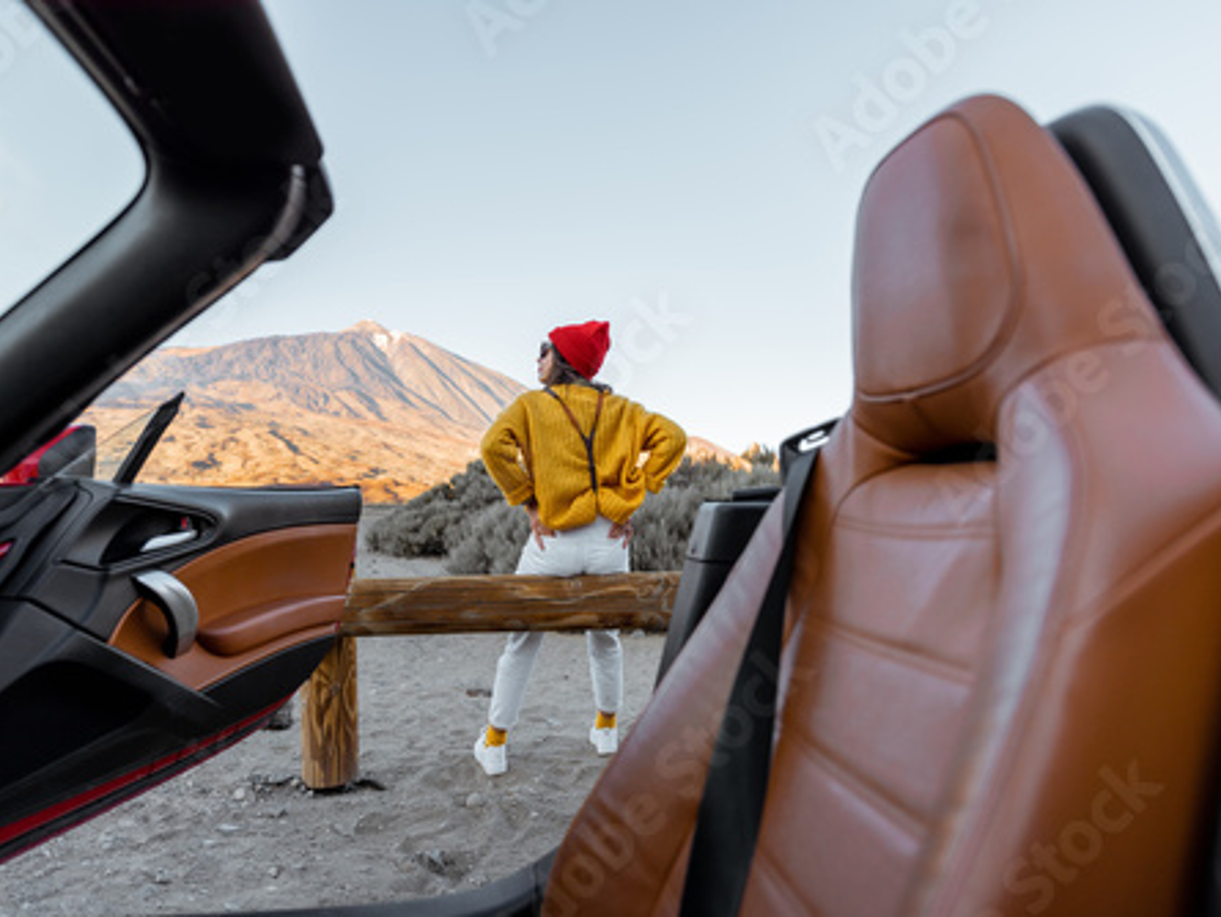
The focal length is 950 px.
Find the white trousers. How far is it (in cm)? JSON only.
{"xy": [599, 643], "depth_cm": 352.0}
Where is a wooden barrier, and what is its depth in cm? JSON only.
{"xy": [456, 619], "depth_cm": 311.6}
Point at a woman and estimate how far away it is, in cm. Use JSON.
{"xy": [572, 503], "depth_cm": 342.3}
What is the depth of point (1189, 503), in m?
1.026
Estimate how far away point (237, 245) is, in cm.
120.9
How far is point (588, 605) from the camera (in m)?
3.195
